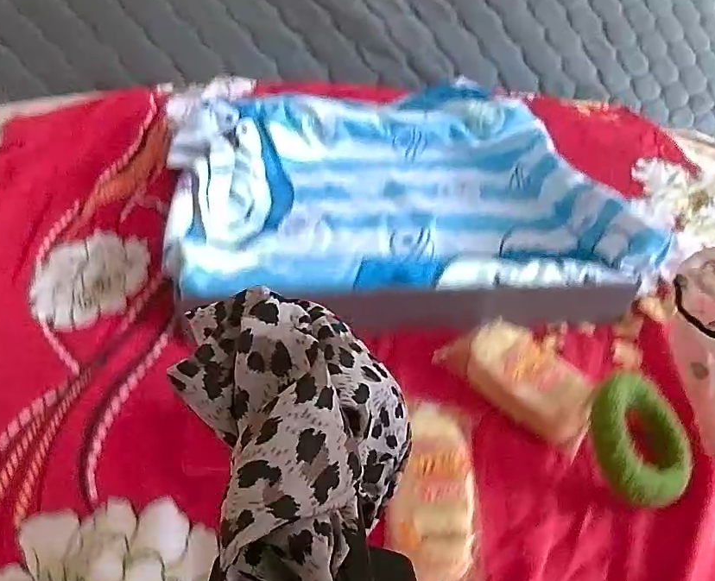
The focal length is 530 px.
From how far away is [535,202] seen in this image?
0.441 metres

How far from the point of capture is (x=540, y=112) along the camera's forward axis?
1.918 feet

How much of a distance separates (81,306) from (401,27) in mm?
540

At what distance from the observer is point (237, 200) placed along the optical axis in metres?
0.402

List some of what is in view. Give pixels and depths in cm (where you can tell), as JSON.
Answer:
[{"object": "grey tray", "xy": [412, 303], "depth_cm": 31.3}, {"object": "leopard-print scrunchie", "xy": [300, 415], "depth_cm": 9.4}, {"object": "green scrunchie", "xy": [641, 437]}, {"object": "blue striped garment", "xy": [395, 200], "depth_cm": 42.4}]

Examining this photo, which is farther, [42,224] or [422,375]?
[42,224]

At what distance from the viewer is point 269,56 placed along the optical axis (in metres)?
0.636

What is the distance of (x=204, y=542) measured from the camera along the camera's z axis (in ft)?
0.724

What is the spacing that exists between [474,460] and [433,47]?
582mm

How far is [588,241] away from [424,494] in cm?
24.1

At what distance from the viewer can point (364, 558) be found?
85 millimetres

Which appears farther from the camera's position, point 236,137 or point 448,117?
point 448,117

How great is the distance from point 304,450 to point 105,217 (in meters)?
0.349

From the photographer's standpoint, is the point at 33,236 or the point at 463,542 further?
the point at 33,236

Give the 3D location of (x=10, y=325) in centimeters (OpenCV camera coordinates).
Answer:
(-21.6, 1.5, 28.5)

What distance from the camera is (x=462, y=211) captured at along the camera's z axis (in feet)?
1.386

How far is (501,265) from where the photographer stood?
32.1 cm

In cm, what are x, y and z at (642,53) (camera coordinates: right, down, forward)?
(45.3, -39.1, 70.8)
